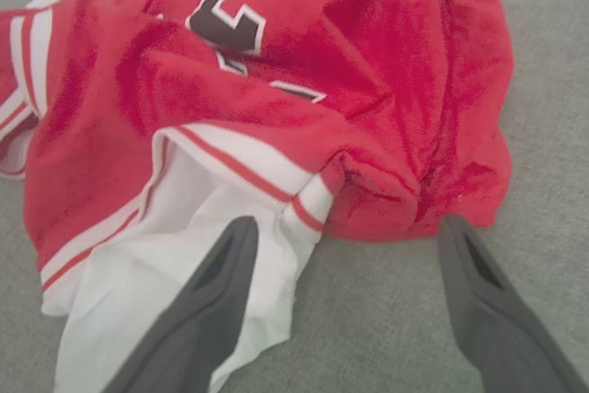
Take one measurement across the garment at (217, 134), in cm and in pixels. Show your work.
Physical size ≈ 21.1 cm
Edge pixels: (24, 217), (502, 12)
Size in the image = sqrt((502 - 24)^2 + (217 - 12)^2) = 520 px
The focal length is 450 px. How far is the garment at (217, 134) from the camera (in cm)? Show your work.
Distance from the camera = focal length * physical size / size in the image = 450 * 21.1 / 520 = 18.3 cm
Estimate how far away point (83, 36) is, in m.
0.194
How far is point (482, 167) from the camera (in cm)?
16.7
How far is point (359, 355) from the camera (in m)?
0.163
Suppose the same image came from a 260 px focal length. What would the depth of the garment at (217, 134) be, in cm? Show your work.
Distance from the camera = focal length * physical size / size in the image = 260 * 21.1 / 520 = 10.6 cm
